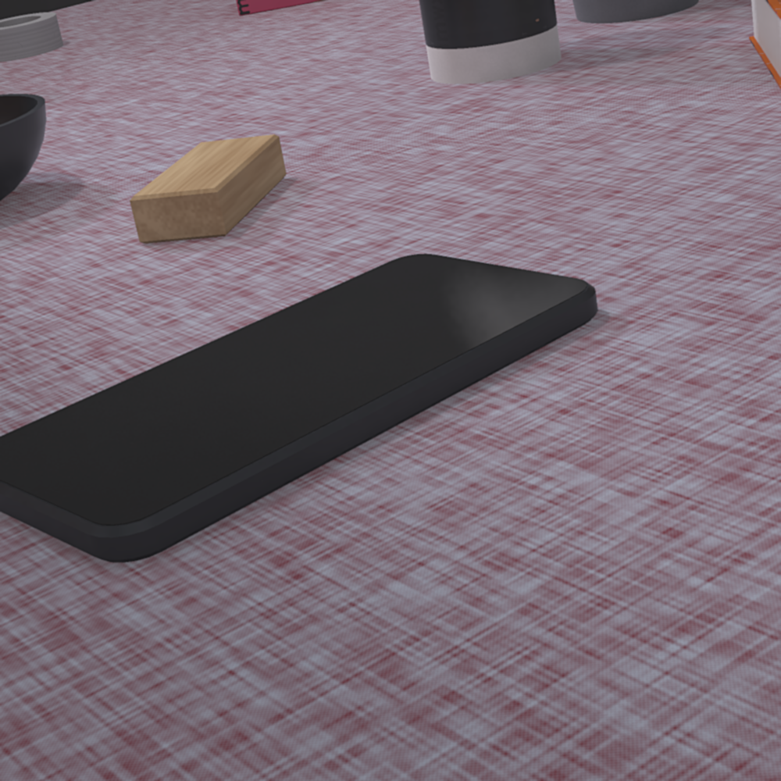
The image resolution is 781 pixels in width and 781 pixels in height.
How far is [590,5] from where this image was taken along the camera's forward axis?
731 mm

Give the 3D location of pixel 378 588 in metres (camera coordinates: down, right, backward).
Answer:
(0.035, -0.002, -0.276)

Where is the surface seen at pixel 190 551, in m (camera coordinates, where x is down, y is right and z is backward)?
(0.031, -0.039, -0.301)

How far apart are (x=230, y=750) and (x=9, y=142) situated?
0.378 meters

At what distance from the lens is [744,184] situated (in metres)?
0.461

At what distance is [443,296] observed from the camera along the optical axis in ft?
1.276

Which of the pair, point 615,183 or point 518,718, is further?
point 615,183

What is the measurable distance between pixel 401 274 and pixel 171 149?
252 millimetres

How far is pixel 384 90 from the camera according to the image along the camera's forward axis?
2.208 feet

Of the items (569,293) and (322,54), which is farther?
(322,54)

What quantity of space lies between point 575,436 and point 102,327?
0.555 feet

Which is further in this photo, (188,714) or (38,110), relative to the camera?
(38,110)

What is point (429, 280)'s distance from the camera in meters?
0.402

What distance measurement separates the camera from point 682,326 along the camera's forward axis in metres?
0.366

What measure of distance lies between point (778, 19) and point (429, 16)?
160 millimetres

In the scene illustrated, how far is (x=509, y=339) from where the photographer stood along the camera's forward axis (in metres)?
0.358

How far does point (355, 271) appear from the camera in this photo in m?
0.446
